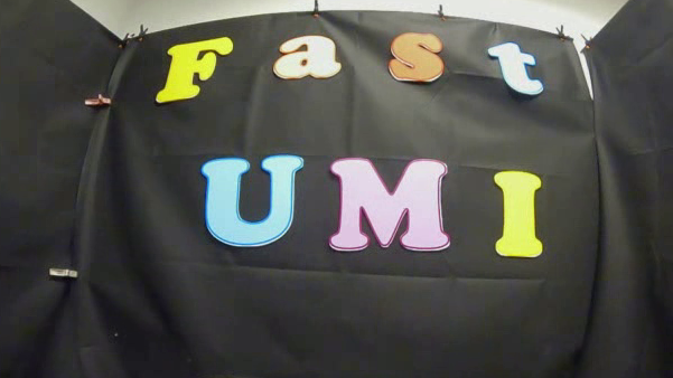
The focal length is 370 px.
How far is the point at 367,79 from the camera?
1247mm

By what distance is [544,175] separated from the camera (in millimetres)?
1052

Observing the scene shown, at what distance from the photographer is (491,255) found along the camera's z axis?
0.97 m

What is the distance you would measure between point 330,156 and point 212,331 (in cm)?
69.1

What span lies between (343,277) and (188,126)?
2.560ft

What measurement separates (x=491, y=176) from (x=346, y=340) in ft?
2.32

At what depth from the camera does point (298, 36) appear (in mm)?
1355

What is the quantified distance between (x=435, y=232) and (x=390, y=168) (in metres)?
0.26

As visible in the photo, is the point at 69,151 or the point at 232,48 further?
the point at 232,48

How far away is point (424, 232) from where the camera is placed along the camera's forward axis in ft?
3.31

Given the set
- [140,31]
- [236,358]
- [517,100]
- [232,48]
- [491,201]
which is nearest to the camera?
[236,358]

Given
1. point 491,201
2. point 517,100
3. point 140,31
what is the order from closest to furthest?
1. point 491,201
2. point 517,100
3. point 140,31

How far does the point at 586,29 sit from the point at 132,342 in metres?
2.42

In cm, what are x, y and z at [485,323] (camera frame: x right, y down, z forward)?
(41.8, 41.9, 89.7)

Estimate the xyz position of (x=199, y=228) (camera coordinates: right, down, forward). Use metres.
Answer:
(-0.409, 0.124, 1.041)

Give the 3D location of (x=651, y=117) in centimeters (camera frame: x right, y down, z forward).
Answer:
(95.8, -31.9, 81.2)

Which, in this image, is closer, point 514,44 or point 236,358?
point 236,358

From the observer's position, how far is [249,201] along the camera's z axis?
1067mm

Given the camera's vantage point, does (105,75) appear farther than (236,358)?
Yes

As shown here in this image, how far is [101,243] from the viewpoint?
102.8cm

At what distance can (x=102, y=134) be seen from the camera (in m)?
1.18

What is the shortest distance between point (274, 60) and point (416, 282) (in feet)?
3.35

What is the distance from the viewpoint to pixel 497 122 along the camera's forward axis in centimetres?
114.8
